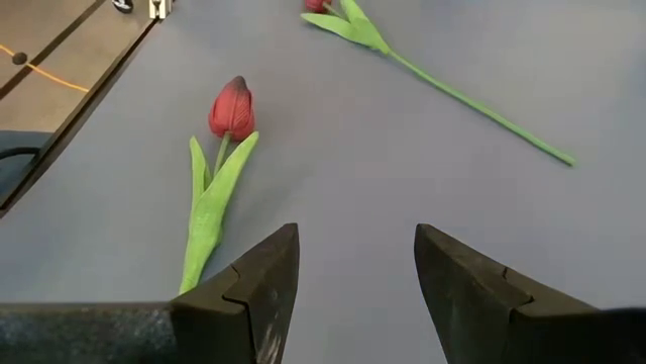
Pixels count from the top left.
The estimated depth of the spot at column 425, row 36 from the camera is 13.9 in.
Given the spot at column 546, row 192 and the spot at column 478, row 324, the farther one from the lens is the spot at column 546, row 192.
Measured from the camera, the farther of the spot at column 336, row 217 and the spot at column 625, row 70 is the spot at column 625, row 70.
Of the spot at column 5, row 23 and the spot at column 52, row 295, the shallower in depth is the spot at column 52, row 295.
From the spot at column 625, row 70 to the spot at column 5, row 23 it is 118.6 in.
